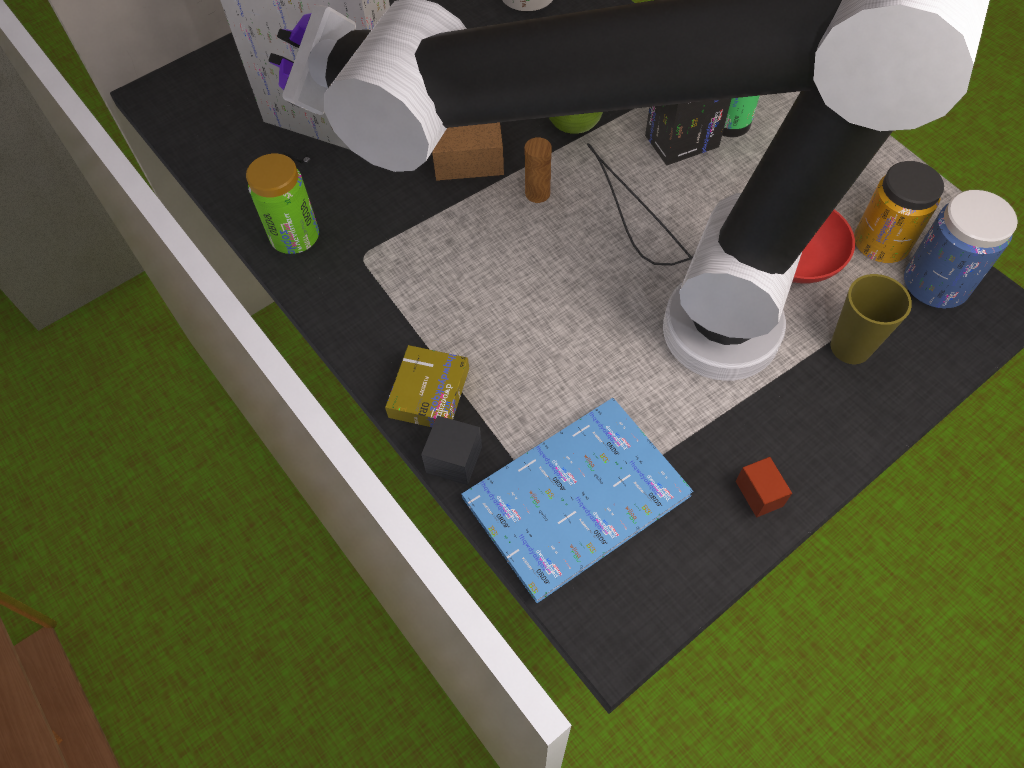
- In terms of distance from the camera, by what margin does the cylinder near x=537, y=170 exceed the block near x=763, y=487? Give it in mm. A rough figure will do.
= 191
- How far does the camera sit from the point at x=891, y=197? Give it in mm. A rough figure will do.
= 1001
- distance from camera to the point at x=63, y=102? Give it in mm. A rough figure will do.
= 869
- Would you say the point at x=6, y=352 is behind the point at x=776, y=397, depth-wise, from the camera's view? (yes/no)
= Yes.
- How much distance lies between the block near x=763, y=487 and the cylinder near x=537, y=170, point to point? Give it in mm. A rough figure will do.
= 479
